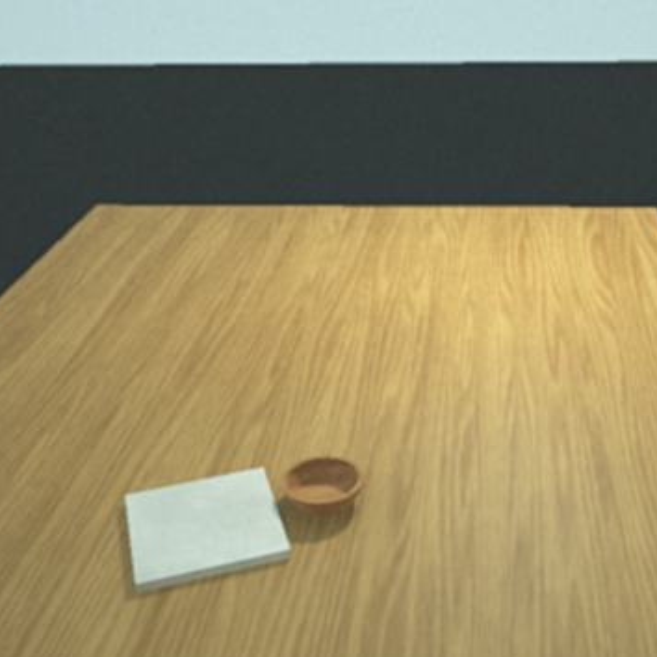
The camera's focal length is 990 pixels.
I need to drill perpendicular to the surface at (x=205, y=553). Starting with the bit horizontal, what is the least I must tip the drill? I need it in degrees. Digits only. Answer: 90
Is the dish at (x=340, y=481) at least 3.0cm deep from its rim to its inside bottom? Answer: no
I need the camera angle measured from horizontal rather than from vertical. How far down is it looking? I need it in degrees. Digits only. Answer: 27
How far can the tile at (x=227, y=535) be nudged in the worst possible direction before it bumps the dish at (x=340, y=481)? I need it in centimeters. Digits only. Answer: 1.0
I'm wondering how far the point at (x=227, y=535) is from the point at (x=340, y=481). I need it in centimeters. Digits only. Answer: 10.4
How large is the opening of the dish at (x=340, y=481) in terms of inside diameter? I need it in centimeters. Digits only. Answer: 5.6
